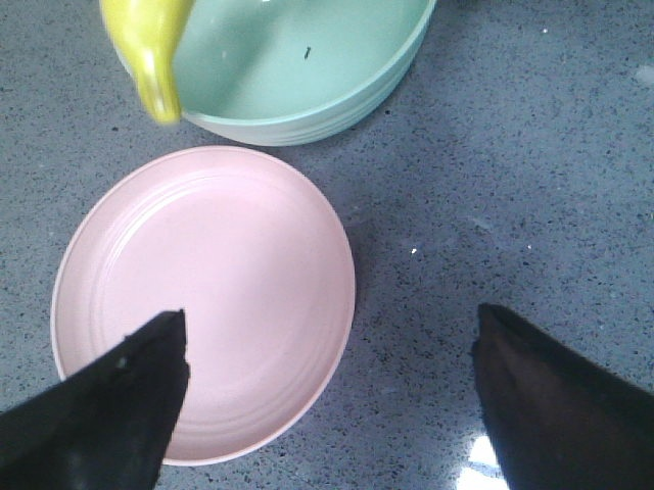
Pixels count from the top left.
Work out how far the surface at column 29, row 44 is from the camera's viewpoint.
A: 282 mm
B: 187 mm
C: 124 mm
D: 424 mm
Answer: D
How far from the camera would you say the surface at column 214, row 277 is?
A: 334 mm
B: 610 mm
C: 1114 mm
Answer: A
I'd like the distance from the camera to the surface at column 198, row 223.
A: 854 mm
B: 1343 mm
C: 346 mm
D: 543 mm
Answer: C
